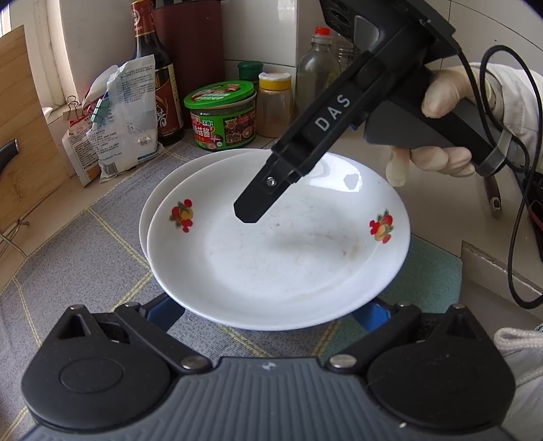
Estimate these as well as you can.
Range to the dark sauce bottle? 29.6 centimeters.
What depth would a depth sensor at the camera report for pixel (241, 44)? 35.1 centimeters.
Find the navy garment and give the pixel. Not in this picture.
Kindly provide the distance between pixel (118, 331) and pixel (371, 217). 16.4 centimeters.
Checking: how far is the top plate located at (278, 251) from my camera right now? 17.1 centimeters.
